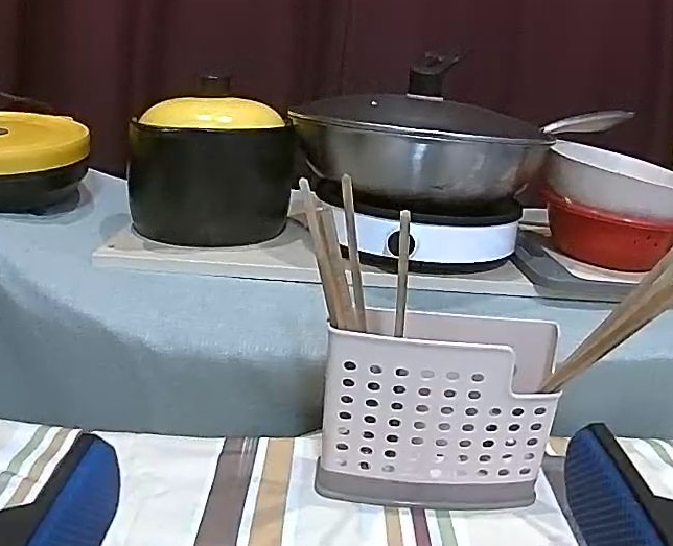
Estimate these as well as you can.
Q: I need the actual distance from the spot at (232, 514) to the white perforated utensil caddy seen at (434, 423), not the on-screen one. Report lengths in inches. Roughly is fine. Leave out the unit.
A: 7
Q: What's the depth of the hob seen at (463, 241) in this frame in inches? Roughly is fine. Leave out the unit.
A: 27
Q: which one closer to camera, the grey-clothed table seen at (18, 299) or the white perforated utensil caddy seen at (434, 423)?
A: white perforated utensil caddy
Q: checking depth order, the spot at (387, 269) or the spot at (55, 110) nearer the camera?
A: spot at (387, 269)
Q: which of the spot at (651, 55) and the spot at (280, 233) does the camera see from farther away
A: spot at (651, 55)
